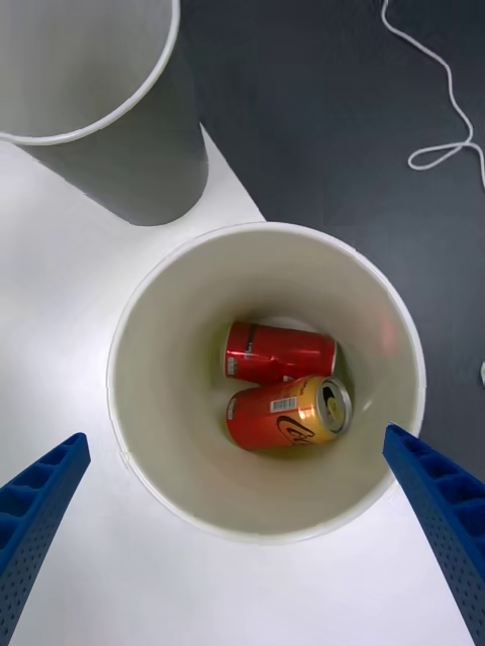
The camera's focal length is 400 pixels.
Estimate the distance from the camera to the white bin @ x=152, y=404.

Around 31.6 cm.

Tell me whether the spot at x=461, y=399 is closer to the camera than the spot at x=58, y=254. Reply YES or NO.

NO.

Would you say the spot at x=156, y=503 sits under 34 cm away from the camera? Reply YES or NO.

NO.

